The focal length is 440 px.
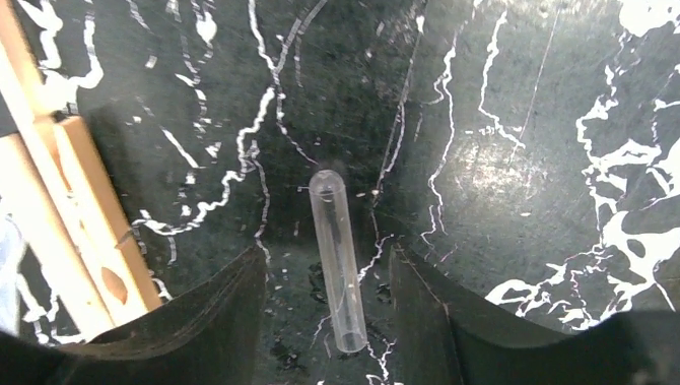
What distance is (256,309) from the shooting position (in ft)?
0.420

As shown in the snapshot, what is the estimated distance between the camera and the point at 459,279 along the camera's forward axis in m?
0.173

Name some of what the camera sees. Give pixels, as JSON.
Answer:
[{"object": "clear round-ended tube", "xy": [339, 256]}]

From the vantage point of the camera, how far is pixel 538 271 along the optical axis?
0.169 meters

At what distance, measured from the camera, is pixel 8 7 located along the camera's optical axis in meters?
0.144

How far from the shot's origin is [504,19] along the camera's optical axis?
5.28 inches

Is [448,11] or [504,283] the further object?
[504,283]

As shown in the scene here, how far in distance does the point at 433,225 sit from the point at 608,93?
0.071 meters

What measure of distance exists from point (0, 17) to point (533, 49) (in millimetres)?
172

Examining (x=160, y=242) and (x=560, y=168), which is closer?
(x=560, y=168)

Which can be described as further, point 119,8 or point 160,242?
point 160,242

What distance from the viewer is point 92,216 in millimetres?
161

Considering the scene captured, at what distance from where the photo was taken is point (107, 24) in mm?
146

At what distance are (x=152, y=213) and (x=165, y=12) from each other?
0.251ft

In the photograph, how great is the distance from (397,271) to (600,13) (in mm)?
98

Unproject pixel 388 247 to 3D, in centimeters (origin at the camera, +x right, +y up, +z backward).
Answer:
(1.9, -2.1, -17.0)

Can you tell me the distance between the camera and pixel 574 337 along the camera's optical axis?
0.042 meters

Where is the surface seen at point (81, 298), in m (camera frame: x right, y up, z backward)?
(-0.108, -0.044, -0.181)
